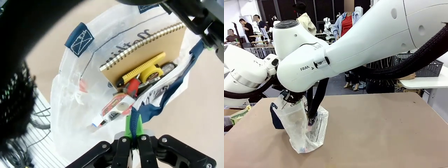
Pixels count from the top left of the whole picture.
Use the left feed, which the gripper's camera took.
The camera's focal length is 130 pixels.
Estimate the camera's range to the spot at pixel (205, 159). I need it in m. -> Somewhere near 0.061 metres.
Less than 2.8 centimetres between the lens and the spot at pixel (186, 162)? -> No.
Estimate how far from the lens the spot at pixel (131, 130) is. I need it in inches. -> It's 4.4 inches away.
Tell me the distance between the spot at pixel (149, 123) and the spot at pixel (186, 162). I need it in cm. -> roughly 31.0 centimetres
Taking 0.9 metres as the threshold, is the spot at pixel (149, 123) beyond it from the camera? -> No.
